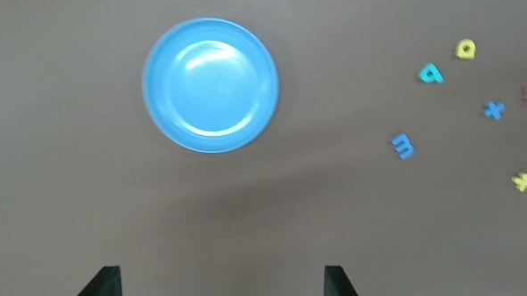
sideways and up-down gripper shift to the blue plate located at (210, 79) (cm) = left: 4.4, up: 12.7
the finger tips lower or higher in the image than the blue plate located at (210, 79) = lower
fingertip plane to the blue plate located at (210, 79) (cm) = 37.2
